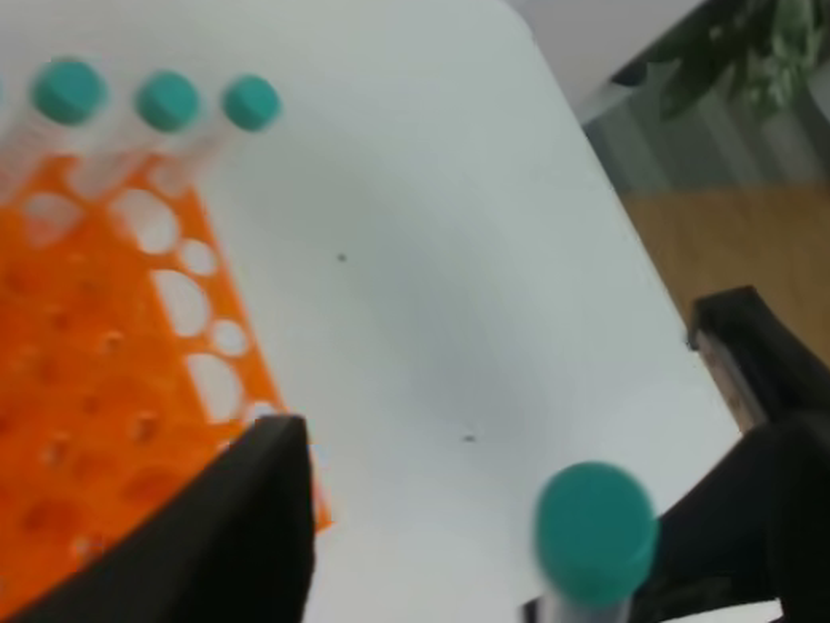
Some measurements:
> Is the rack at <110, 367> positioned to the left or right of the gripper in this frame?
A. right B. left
B
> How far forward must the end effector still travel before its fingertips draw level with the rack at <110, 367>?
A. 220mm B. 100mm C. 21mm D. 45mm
A
